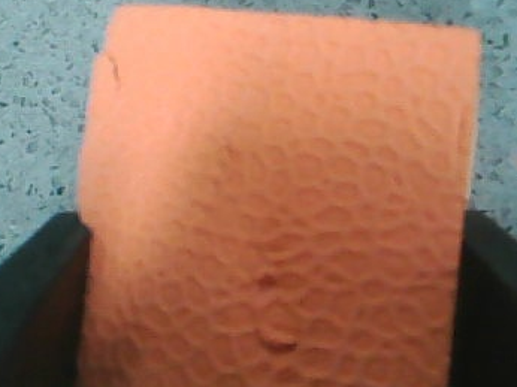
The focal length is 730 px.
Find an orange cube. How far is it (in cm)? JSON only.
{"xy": [280, 242], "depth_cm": 10.0}
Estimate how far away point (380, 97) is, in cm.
10.3
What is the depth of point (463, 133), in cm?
9.9
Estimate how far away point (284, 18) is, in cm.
11.1
